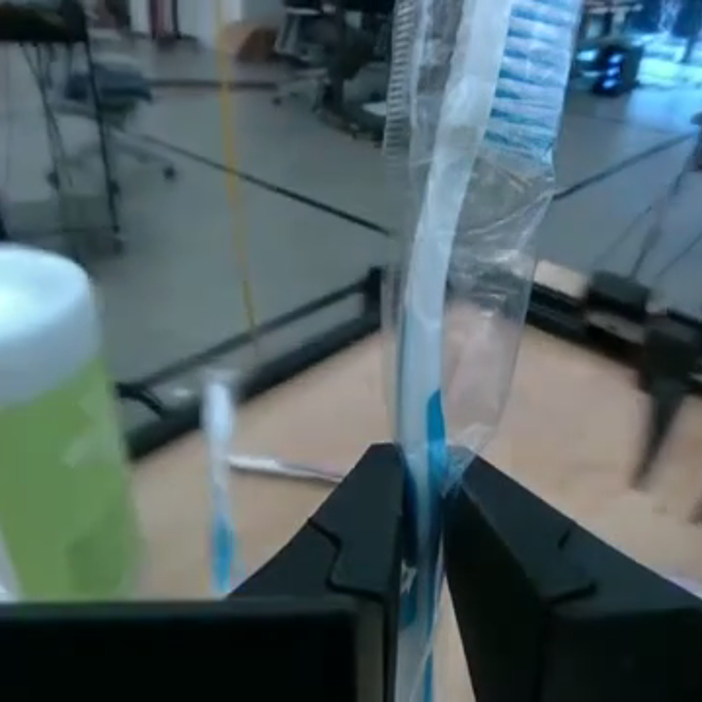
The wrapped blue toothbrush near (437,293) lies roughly 3 cm from the fingertips.
